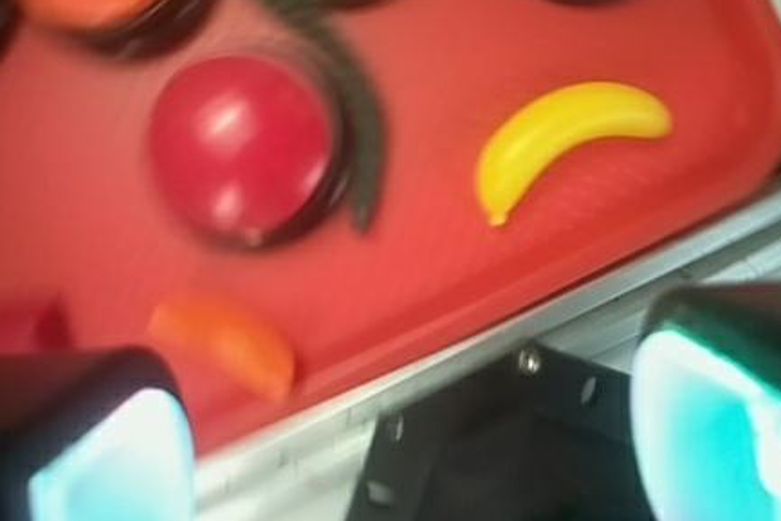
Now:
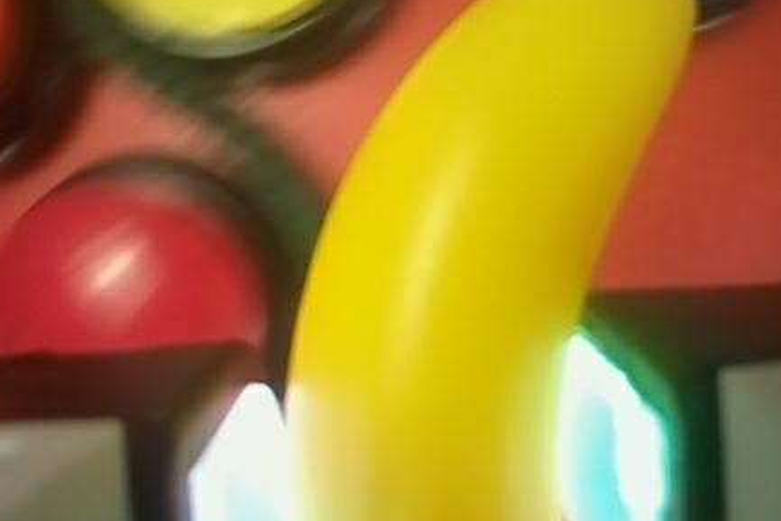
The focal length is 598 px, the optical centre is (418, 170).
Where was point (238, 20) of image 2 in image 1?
out of view
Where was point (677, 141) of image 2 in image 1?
[600, 68]
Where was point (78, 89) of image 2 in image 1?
[208, 0]
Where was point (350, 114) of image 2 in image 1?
[391, 33]
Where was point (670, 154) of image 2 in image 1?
[595, 76]
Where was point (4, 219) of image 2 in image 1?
[143, 84]
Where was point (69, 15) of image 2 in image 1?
out of view
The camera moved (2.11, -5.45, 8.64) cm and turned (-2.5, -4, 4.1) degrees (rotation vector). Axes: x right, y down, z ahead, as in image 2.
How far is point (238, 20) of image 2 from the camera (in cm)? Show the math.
Same point in image 1: out of view, so can't triangulate
Estimated depth ≈ 13.4 cm
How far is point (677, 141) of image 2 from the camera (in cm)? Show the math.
Same point in image 1: (600, 68)
Lens distortion: small
Without the rotation = (600, 68) rotated by (2.5, 4, -4.1) degrees = (639, 23)
Shift in y = 23 - 141 = -118 px
Pixels from centre = 23 - 170 = -147 px
Depth = (focal length · move down - pixels from centre · move ahead) / shift = (598 · (-5.45) - (-147) · 8.64) / (-118) = (-3259.1 - (-1270.08)) / (-118) = -1989.02 / (-118) = 16.9 cm
